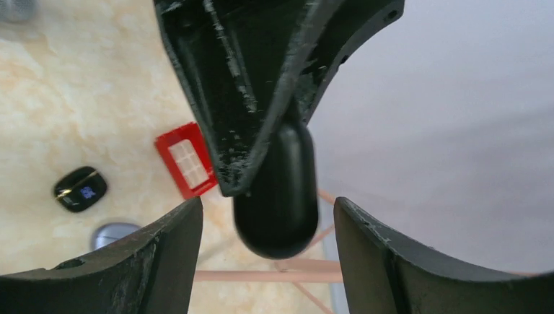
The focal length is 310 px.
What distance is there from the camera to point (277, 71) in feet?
0.401

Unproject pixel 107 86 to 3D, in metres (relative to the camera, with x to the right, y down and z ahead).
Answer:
(-0.227, -0.094, 0.417)

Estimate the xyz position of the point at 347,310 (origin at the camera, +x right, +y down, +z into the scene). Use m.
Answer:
(0.157, 0.342, 0.689)

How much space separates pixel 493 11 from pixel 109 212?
2.008ft

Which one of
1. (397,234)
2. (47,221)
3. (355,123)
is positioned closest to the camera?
(397,234)

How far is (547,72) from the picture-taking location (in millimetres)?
431

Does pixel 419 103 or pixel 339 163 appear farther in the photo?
pixel 339 163

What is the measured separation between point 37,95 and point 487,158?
0.626 meters

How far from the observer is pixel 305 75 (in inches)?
6.14

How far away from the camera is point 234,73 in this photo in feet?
0.415

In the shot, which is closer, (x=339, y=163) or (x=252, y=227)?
(x=252, y=227)

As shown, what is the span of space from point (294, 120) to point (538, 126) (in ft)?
1.569

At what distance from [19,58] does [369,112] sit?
1.780 feet

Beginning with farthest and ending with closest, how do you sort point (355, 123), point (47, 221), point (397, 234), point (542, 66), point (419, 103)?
point (355, 123) → point (419, 103) → point (542, 66) → point (47, 221) → point (397, 234)

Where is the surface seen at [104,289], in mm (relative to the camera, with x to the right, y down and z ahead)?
(-34, 26, 60)

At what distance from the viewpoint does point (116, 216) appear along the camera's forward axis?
15.57 inches

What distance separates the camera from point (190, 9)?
0.407 feet

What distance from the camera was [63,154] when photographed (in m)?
0.367

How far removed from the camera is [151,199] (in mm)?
431

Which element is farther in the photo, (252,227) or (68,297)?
(252,227)

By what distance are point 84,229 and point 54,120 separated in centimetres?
13.3

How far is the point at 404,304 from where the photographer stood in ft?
0.230
